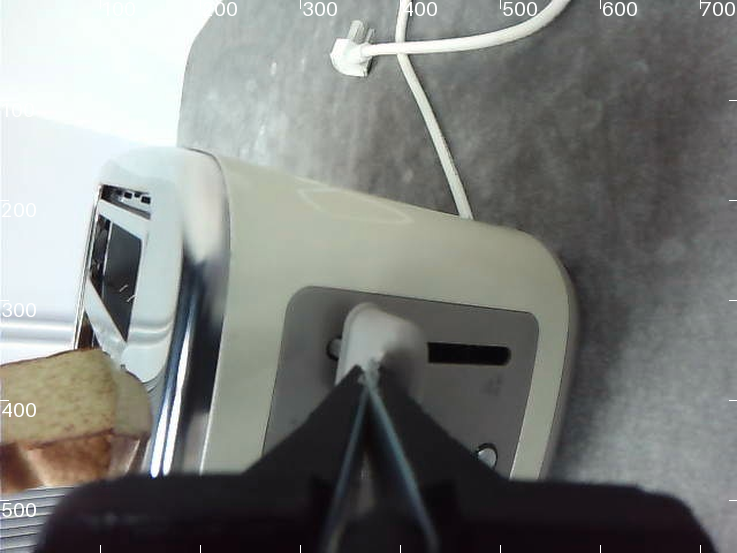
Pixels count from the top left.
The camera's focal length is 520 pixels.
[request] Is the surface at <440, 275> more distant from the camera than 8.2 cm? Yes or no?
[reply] yes
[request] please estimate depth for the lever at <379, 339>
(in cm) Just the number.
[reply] 14.3
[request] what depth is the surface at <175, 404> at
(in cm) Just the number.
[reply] 14.0
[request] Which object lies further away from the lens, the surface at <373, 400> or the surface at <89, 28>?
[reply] surface at <89, 28>
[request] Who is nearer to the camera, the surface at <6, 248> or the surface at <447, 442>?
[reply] surface at <447, 442>
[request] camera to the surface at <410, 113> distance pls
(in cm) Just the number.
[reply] 38.1
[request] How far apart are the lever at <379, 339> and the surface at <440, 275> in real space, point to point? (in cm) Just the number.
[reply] 5.0
